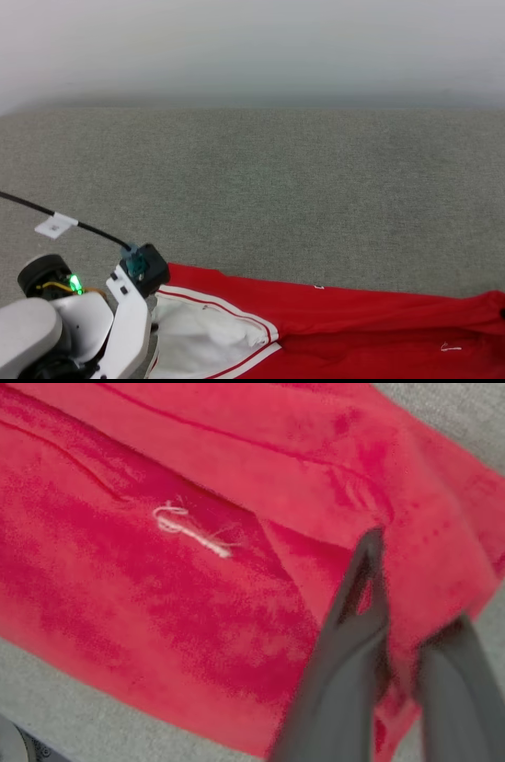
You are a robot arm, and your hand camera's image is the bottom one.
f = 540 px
> I'd like the distance from the camera to the point at (x=101, y=443). In centimetres, please. Number only.
17.8
> Is the small white logo near (x=189, y=526) at less than 11cm from the camera? Write 1 for yes and 0 for no.
0
> Depth of the point at (x=143, y=674) from the viewer? In centimetres, please. Number only.
18.8
> the point at (x=453, y=426) further than 20cm from cam
Write 1 for yes and 0 for no.
0
> How far is the point at (x=264, y=715) from where the picture was taken? In centimetres, please. Number only.
17.6
> If I'm looking through this camera, how far away is the point at (x=175, y=607)? In centimetres, please. Number only.
18.0
